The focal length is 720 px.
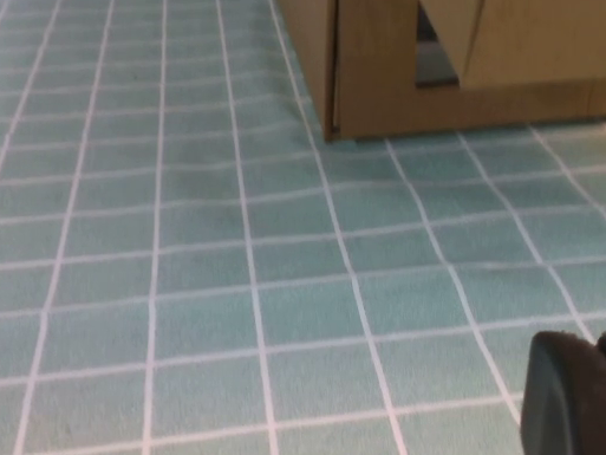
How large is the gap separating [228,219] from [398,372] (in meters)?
0.14

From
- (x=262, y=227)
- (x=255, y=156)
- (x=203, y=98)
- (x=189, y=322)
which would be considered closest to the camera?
(x=189, y=322)

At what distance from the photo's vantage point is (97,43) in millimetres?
595

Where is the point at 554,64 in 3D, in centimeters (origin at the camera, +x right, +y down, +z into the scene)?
(9.2, -6.0, 26.3)

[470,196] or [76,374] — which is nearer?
[76,374]

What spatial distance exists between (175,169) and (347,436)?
0.22m

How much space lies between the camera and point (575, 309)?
12.97 inches

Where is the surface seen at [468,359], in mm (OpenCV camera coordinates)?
(71, 57, 306)

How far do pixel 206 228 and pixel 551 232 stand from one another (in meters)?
0.18

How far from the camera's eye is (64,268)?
364 millimetres

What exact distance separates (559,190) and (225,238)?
0.622 feet

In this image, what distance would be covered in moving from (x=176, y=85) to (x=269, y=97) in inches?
2.86

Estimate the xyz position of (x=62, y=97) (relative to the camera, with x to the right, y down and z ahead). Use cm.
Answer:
(-17.0, -9.2, 51.6)

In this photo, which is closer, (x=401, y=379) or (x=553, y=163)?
(x=401, y=379)

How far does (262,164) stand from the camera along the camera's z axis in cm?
43.7

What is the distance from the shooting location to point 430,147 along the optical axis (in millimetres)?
448

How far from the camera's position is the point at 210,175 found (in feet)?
1.41

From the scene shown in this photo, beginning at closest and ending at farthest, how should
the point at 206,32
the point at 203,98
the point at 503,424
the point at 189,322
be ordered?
the point at 503,424, the point at 189,322, the point at 203,98, the point at 206,32

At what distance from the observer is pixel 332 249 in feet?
1.21

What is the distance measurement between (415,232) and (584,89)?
0.16 m

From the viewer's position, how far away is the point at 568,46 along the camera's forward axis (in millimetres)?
259

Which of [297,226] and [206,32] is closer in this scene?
[297,226]

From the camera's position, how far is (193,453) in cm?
27.3
